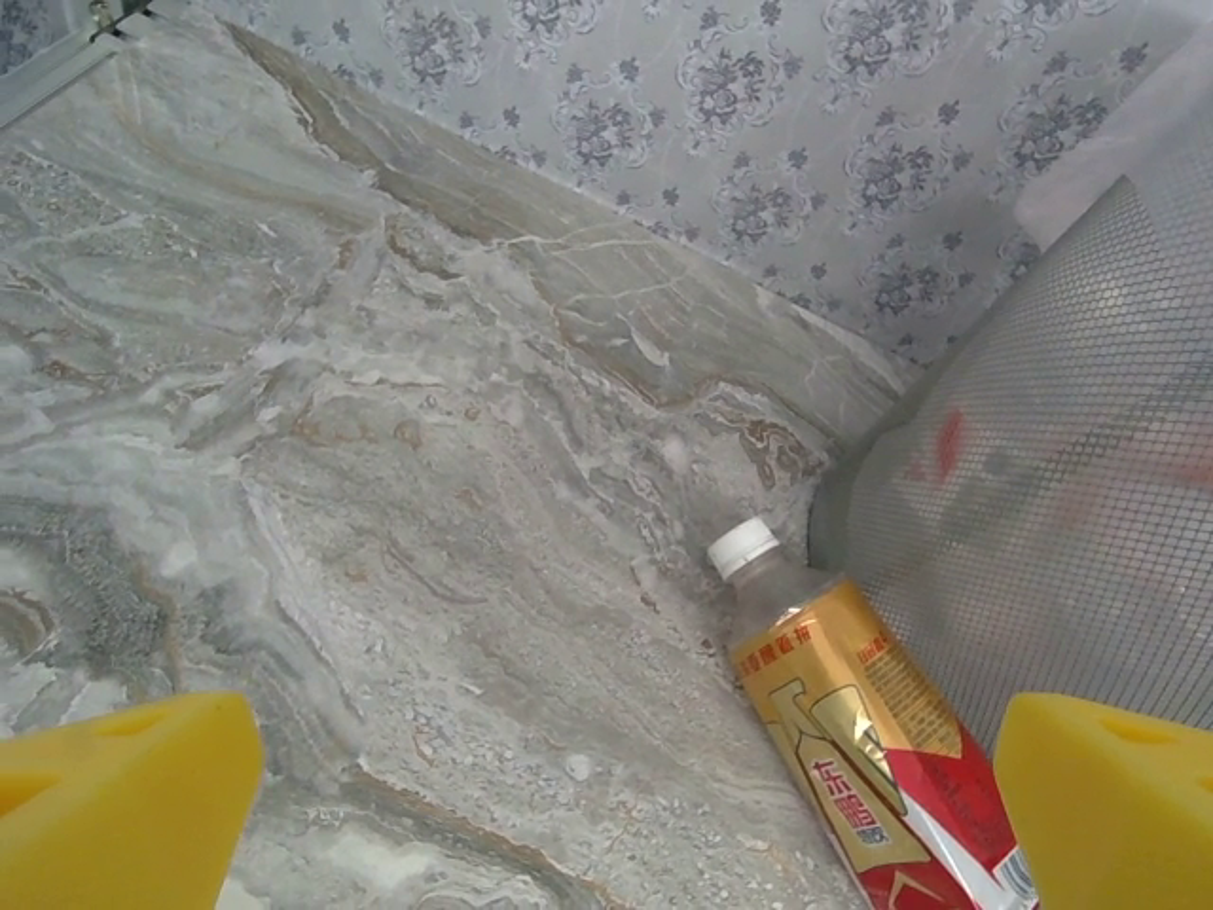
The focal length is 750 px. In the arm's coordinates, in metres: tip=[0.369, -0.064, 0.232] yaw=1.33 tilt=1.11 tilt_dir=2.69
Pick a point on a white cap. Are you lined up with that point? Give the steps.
White cap: pixel (751, 539)
Spot straight below the gripper: (388, 889)
Gap right in the image: about 0.129 m
Gap up in the image: about 0.139 m
Image right, in the arm's axes = (cos(yaw), sin(yaw)) = (cos(1.33), sin(1.33)) = (0.238, 0.971)
Image up, in the arm's axes = (-sin(yaw), cos(yaw)) = (-0.971, 0.238)
Move = gap right * image right + gap up * image up = 0.129 * (0.238, 0.971) + 0.139 * (-0.971, 0.238) = (-0.104, 0.158) m
Target = tip + move = (0.369, -0.064) + (-0.104, 0.158) = (0.265, 0.094) m
Distance to move = sqrt((-0.104)^2 + 0.158^2) = 0.189 m
Lined up (within 0.02 m)? 0.189 >= 0.02, so no
